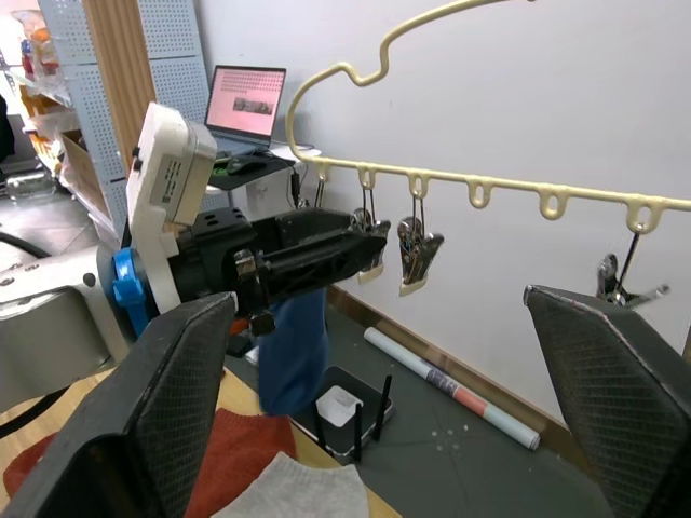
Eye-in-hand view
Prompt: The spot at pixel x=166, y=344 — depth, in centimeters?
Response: approximately 7.3 centimeters

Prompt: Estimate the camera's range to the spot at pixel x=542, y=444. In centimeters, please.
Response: approximately 111.6 centimeters

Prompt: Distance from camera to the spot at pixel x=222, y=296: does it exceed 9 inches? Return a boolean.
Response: false

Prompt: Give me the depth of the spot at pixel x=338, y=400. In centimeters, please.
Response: approximately 110.4 centimeters

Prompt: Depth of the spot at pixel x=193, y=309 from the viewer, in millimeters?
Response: approximately 87 millimeters

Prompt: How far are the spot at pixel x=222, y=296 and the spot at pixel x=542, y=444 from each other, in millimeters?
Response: approximately 1259 millimeters

